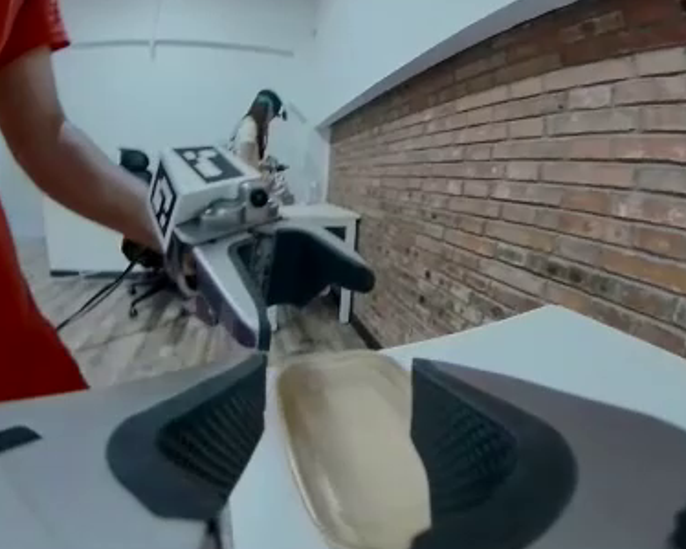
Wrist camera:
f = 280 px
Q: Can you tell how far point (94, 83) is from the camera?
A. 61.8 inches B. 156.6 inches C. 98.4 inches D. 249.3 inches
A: A
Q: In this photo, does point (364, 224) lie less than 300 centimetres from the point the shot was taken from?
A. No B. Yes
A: B
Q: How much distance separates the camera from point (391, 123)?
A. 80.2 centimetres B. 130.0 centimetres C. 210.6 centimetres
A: B
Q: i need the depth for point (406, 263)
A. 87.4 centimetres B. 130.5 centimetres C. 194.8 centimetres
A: B
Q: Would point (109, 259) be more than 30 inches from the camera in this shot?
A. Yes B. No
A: A
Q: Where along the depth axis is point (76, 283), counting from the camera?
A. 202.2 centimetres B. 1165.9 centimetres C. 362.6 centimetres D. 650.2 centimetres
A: A
